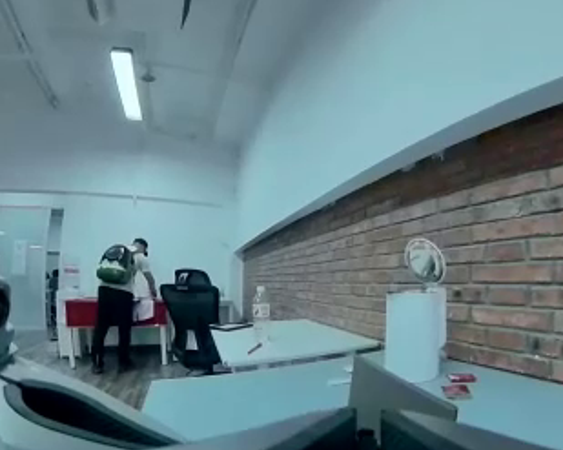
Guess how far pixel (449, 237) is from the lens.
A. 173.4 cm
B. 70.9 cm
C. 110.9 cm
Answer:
B
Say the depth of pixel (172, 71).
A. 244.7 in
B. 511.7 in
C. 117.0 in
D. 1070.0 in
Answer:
C
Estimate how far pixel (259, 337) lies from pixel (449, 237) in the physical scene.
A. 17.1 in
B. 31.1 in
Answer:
B
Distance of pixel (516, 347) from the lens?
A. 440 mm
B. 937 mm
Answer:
A
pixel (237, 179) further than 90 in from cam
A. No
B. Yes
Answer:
B
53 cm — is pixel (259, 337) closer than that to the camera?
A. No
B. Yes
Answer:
A
